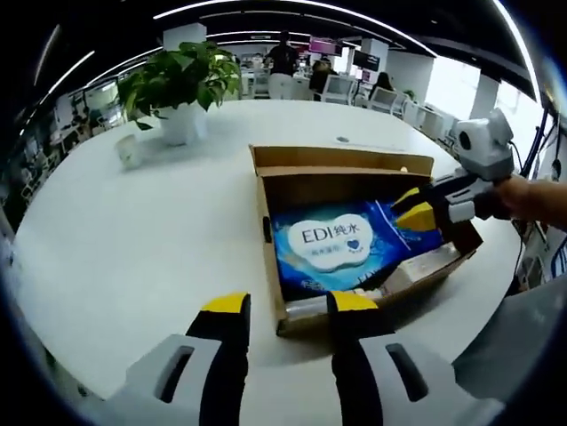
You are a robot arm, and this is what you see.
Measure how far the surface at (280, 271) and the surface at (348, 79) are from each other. 290.4 cm
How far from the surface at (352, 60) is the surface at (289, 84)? 162.1 cm
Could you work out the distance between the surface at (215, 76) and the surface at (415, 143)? 80.5 cm
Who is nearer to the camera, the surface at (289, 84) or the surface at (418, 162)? the surface at (418, 162)
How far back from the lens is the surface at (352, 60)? 256.1 cm
